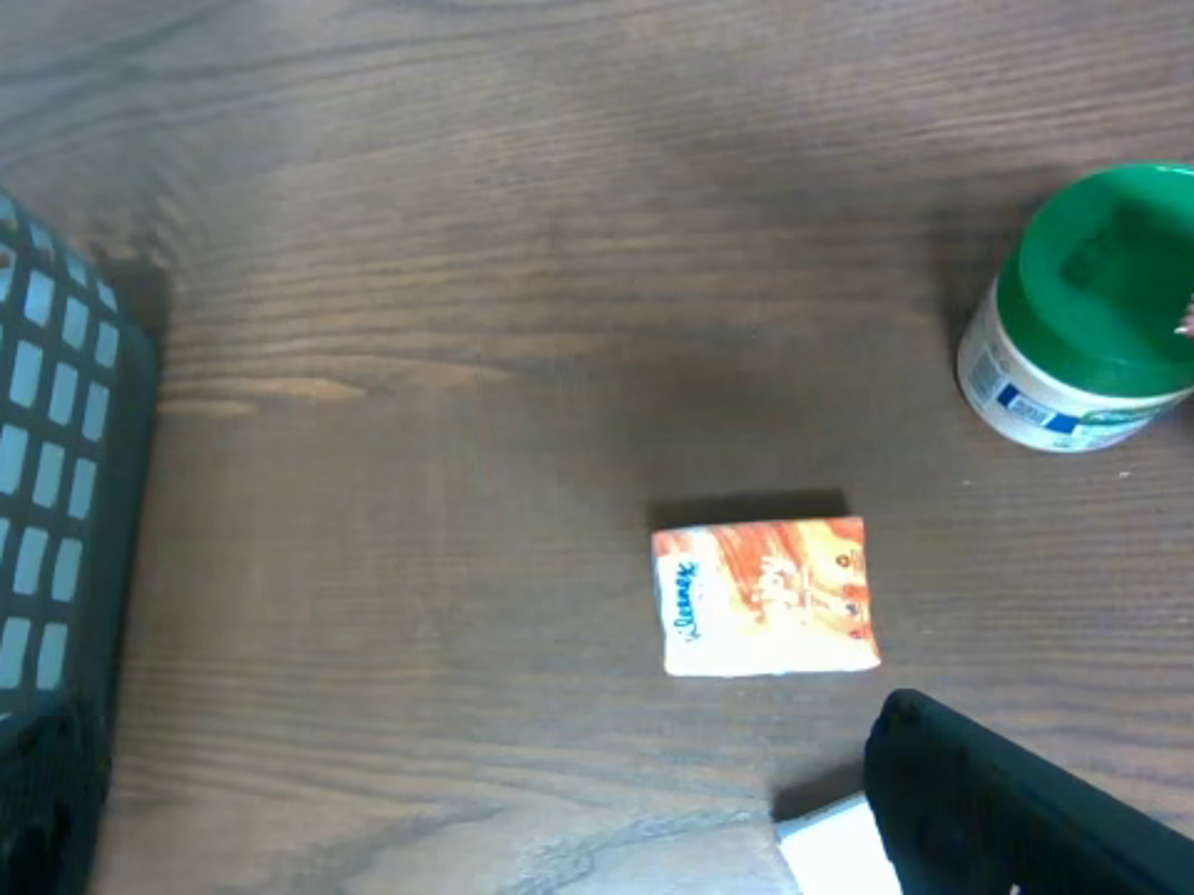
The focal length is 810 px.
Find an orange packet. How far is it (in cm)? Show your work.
Position in the image: (764, 600)
Opposite edges: (661, 605), (870, 592)
Size in the image = √((870 - 661)² + (605 - 592)²) = 209 px
True size ≈ 7.0 cm
Depth = focal length × true size / size in the image = 810 × 7.0 / 209 = 27.1 cm
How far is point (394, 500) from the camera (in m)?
0.367
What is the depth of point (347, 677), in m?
0.348
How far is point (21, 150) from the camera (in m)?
0.513
